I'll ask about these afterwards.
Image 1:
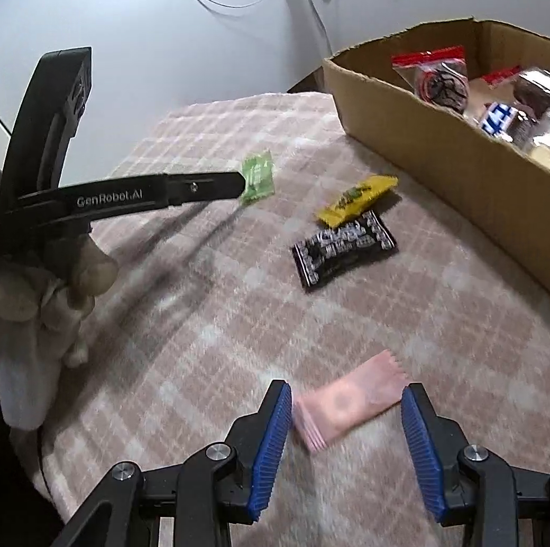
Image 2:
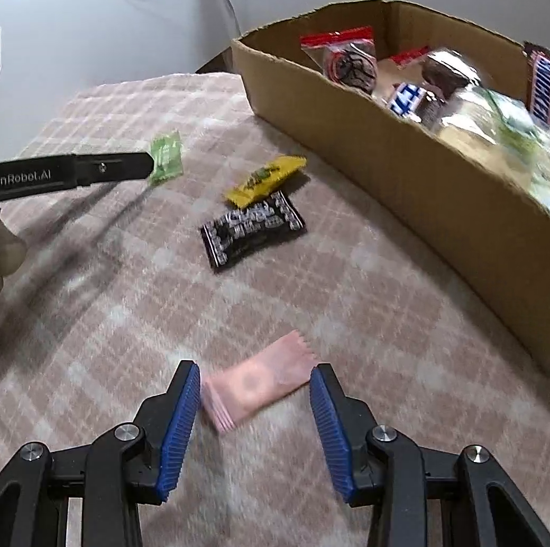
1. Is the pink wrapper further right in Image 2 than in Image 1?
No
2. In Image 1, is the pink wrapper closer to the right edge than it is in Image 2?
Yes
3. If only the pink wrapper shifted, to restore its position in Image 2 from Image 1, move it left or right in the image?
Left
